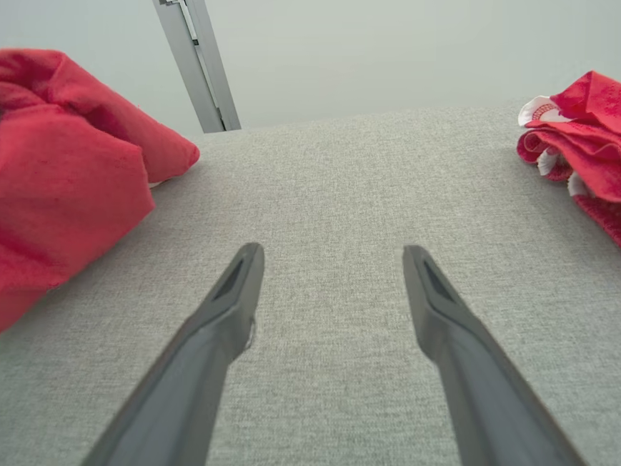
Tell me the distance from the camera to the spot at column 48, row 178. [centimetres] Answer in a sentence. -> The depth of the spot at column 48, row 178 is 16.2 centimeters.
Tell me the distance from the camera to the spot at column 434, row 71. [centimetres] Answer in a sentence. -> The depth of the spot at column 434, row 71 is 60.7 centimeters.
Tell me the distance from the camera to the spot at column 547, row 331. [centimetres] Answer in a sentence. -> The depth of the spot at column 547, row 331 is 15.4 centimeters.
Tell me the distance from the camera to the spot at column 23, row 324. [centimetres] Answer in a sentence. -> The depth of the spot at column 23, row 324 is 20.0 centimeters.
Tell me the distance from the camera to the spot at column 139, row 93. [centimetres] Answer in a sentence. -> The depth of the spot at column 139, row 93 is 65.2 centimeters.
